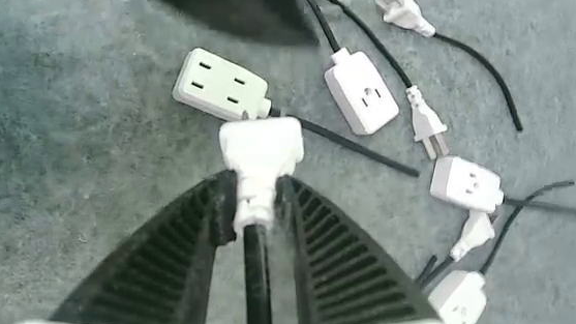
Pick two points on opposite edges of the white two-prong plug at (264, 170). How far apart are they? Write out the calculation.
True span ≈ 3.1 cm
Opposite edges: (258, 119), (272, 224)
Apparent span = √((272 − 258)² + (224 − 119)²) = 106 px
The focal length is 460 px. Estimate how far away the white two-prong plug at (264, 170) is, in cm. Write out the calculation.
Distance = focal length × true span ÷ apparent span = 460 × 3.1 ÷ 106 = 13.5 cm
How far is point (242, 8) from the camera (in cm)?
10.8
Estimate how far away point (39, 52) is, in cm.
24.7
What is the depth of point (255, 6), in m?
0.110
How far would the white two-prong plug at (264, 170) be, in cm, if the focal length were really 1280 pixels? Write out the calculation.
Distance = focal length × true span ÷ apparent span = 1280 × 3.1 ÷ 106 = 37.4 cm
